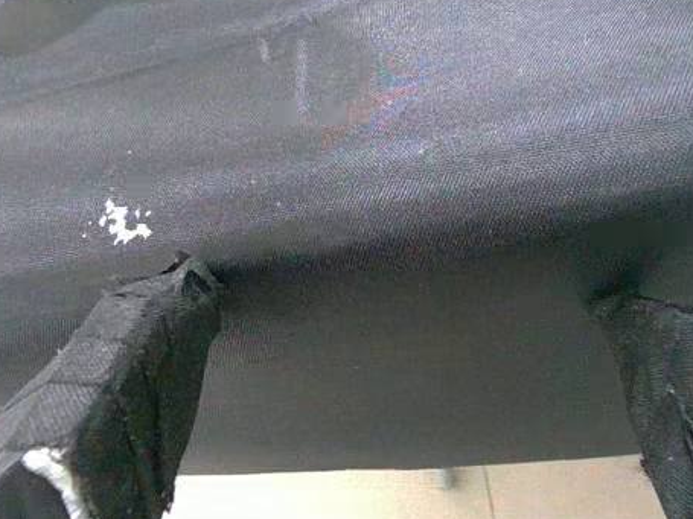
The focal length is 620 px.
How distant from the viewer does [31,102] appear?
142 millimetres

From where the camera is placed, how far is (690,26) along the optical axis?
0.10 metres

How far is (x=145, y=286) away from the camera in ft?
0.29

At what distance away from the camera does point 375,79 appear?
4.48 inches

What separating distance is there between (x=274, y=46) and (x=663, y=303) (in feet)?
0.30

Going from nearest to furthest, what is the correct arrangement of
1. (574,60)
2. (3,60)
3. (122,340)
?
1. (122,340)
2. (574,60)
3. (3,60)

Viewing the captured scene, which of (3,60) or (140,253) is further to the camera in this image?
(3,60)

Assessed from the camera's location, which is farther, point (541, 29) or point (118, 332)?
point (541, 29)

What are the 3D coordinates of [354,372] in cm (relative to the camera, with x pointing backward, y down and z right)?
(-12.7, 2.2, 0.2)

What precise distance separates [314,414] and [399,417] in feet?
0.06

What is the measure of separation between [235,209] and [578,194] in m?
0.06

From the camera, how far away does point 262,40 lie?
0.14 metres

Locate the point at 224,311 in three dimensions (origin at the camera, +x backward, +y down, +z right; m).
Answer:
(-0.111, 0.009, -0.021)

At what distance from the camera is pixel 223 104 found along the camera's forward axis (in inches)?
4.92

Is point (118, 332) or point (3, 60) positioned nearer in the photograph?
point (118, 332)

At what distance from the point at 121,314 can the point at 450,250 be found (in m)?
0.05

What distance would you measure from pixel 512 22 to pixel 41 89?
10.8cm

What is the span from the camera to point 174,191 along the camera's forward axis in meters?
0.11

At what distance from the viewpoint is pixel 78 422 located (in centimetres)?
6.3

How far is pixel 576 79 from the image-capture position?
0.322ft

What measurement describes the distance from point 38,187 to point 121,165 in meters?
0.02

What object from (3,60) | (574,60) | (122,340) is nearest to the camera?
(122,340)

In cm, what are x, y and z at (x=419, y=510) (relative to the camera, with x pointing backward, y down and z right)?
(-73.2, 28.8, 8.5)
